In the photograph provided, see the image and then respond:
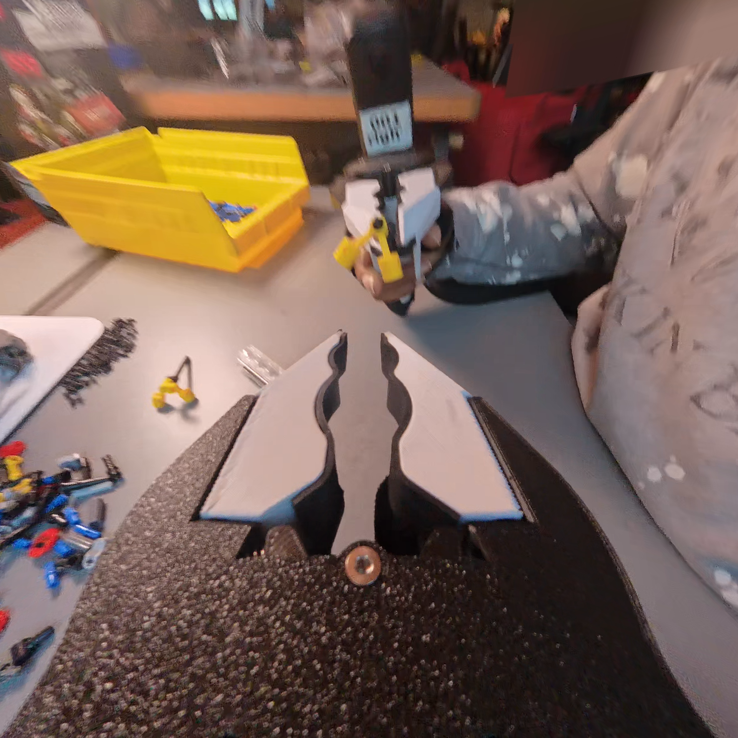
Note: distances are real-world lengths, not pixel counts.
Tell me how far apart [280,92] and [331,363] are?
0.663 metres

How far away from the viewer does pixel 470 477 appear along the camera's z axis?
2.82 inches

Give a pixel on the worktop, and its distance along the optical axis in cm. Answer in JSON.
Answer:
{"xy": [479, 359], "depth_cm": 30.3}

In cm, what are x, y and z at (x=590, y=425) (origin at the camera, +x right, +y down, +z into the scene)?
(18.1, 4.6, 25.2)

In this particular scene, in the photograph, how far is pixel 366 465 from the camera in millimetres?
230

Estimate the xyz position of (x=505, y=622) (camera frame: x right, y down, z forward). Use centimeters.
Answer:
(2.0, 3.7, 4.6)

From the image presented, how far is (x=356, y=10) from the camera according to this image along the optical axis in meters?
0.198

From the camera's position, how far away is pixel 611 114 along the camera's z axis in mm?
1354

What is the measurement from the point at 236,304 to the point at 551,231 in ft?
1.188

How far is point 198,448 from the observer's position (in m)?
0.078

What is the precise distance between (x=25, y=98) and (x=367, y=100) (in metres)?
0.515

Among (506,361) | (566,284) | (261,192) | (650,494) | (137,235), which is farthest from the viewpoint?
(261,192)

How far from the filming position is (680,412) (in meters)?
0.196

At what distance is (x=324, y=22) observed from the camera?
0.510 meters

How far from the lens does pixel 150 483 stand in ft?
0.724

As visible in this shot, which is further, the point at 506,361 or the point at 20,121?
the point at 20,121

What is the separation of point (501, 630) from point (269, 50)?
2.806 ft

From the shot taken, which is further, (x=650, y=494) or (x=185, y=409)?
(x=185, y=409)
